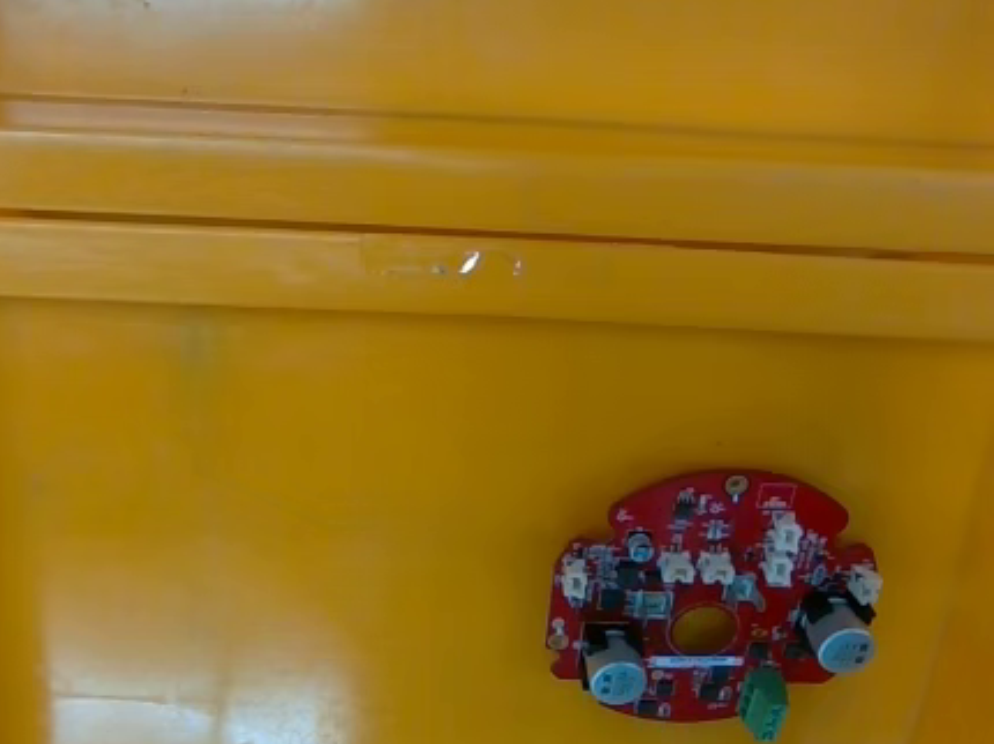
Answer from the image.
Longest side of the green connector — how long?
2.1 centimeters
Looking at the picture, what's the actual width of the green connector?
1.3 centimeters
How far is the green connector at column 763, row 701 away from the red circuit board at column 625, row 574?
6.0 centimeters
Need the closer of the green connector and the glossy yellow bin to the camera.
the glossy yellow bin
